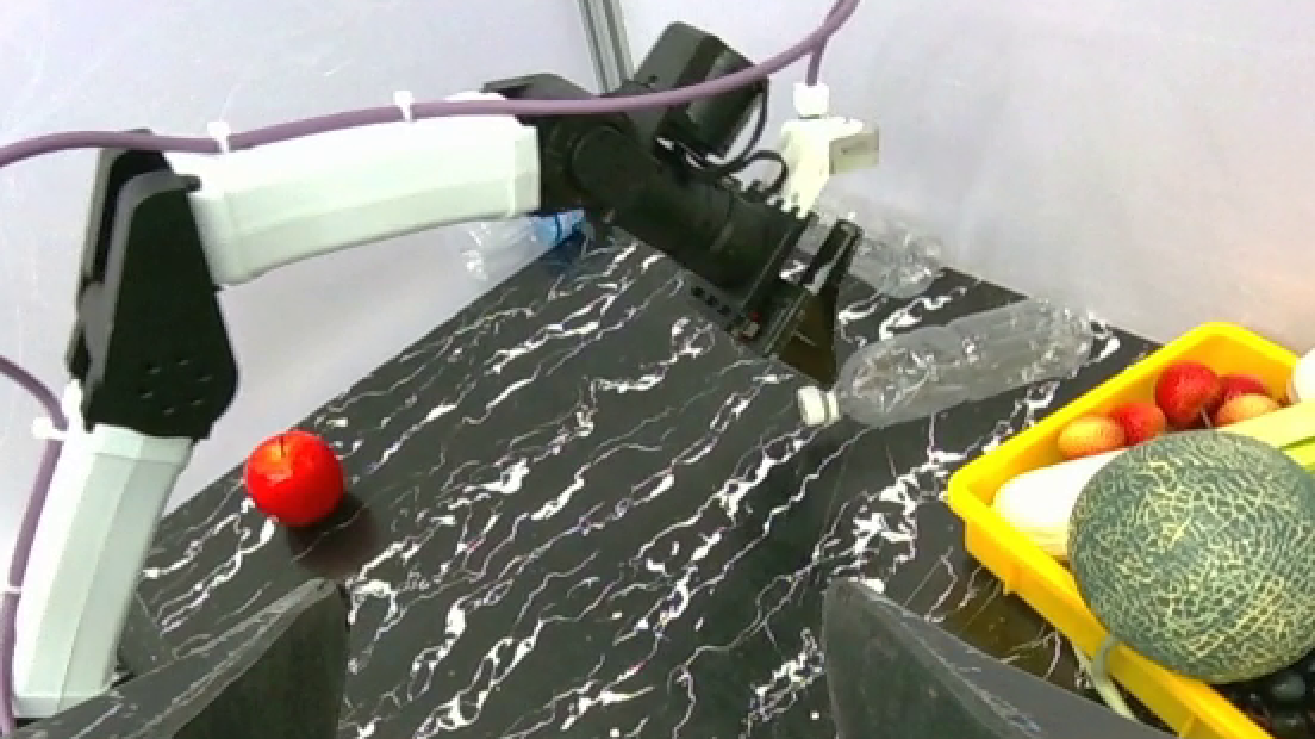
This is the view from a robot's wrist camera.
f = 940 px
in this photo, which way does the red apple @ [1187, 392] have to slide to end up at the white cap @ [815, 404]: right or left?
Options: left | right

left

Work out the camera-relative left/right, up/down and forward/back move that takes the melon @ [1206, 544] to the spot where the bottle @ [906, 377] is.
Options: left 4.3 centimeters; down 10.4 centimeters; forward 27.5 centimeters | right 4.3 centimeters; up 10.4 centimeters; forward 27.5 centimeters | right 4.3 centimeters; down 10.4 centimeters; forward 27.5 centimeters | left 4.3 centimeters; up 10.4 centimeters; forward 27.5 centimeters

left 4.3 centimeters; up 10.4 centimeters; forward 27.5 centimeters

The white cap @ [815, 404] is fixed. To meet it, should the melon go farther from the camera or closer to the camera? Reply with one of those two words.
Options: farther | closer

farther

is a 4.7 centimeters opening between the fingers too small for the bottle?
Options: No | Yes

Yes

